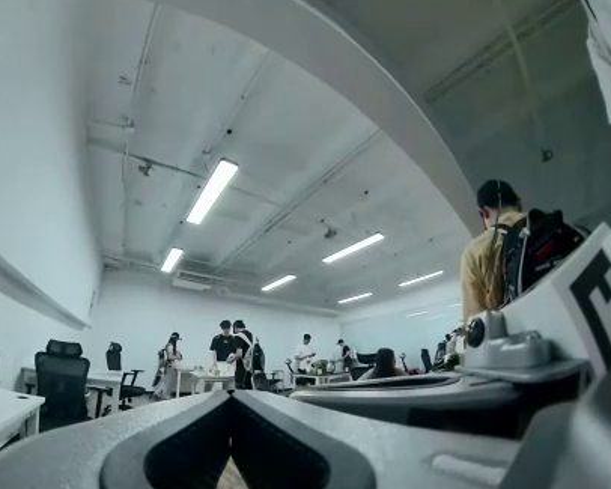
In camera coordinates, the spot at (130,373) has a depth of 2.32 metres.
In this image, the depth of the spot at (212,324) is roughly 5.15 metres.
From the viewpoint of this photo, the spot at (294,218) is 4.26 metres away.
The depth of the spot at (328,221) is 4.50 metres.
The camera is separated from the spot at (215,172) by 2.13 metres.
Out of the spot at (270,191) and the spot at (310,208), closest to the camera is the spot at (270,191).
